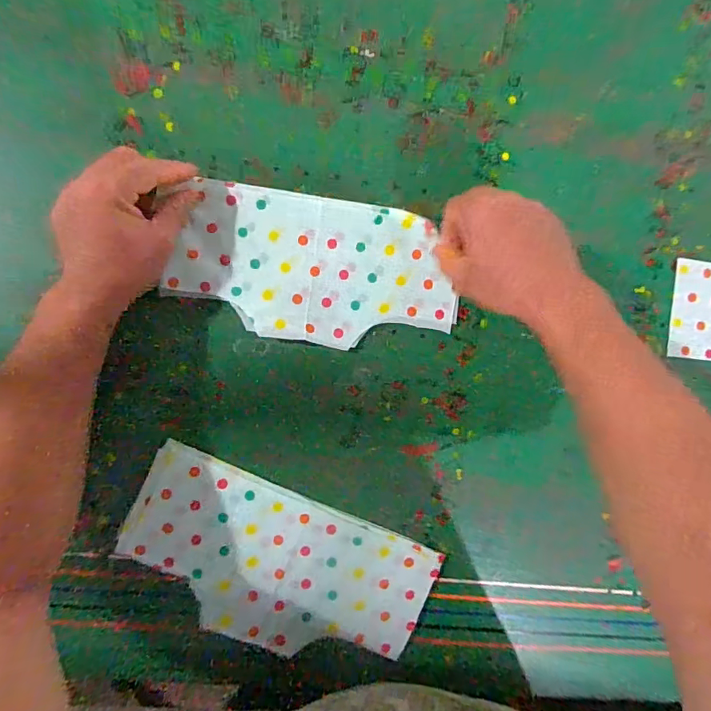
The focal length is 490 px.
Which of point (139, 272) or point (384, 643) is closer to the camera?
point (139, 272)

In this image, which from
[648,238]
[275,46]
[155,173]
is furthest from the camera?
[648,238]

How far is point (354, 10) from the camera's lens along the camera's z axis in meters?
0.473

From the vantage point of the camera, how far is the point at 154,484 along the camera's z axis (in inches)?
17.75

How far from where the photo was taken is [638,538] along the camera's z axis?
34.6 centimetres

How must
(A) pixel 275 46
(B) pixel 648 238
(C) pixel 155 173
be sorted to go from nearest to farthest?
(C) pixel 155 173, (A) pixel 275 46, (B) pixel 648 238

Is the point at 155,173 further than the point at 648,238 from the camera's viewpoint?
No

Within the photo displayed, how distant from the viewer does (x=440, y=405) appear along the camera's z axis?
0.494 m

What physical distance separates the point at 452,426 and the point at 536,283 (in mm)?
184

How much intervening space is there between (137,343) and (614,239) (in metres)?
0.506

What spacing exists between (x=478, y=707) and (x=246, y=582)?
22.8 cm

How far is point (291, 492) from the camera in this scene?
0.462m

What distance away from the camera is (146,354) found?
437 millimetres

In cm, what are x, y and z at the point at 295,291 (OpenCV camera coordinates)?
(-5.7, -6.1, 46.5)

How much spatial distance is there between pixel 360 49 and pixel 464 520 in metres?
0.483

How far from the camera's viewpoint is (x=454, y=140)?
0.489m

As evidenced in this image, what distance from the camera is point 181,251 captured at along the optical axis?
44.2cm

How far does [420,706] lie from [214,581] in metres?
0.209

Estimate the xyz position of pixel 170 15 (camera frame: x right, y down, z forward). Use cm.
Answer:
(-17.0, -31.2, 44.7)

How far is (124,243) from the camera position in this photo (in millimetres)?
406

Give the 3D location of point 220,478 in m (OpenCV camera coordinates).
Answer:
(-0.127, 0.115, 0.457)

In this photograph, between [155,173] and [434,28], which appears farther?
[434,28]

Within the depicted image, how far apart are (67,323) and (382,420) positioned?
28.7cm
